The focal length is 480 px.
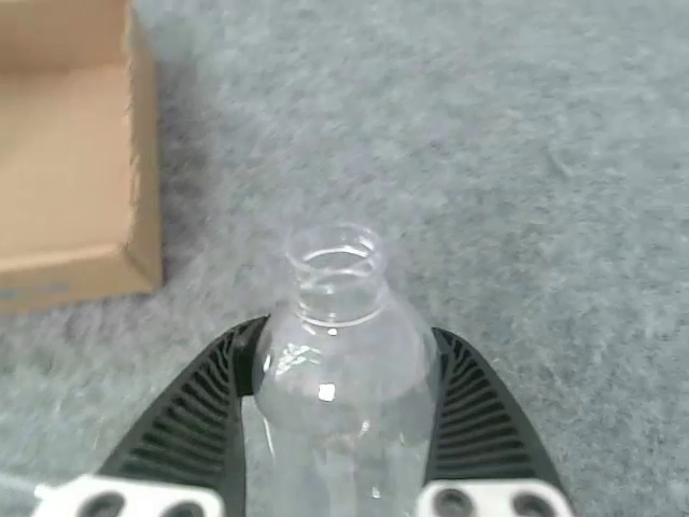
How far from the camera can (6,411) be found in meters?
0.228

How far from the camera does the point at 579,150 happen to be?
0.920ft

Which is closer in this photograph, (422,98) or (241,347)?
(241,347)

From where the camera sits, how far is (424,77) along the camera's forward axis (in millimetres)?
300

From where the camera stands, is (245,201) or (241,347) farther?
(245,201)

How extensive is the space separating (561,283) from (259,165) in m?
0.176

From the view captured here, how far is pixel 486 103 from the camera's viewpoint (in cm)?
29.3

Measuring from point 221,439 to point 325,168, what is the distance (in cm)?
20.5

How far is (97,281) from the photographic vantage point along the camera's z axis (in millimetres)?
219

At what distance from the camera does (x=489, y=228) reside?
0.868 ft

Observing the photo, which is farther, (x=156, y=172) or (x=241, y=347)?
(x=156, y=172)

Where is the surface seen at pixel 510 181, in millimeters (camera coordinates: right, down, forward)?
(88, -44, 274)

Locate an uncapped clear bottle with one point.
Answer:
[341, 377]

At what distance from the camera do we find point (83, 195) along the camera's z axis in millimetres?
270

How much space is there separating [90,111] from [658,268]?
12.99 inches

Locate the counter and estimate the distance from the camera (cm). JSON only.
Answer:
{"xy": [537, 163], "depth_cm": 27.8}

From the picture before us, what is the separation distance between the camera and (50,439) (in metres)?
0.224

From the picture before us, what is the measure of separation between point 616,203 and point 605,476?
0.461 feet

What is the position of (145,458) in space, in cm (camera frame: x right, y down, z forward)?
(-3.6, 3.4, 8.4)
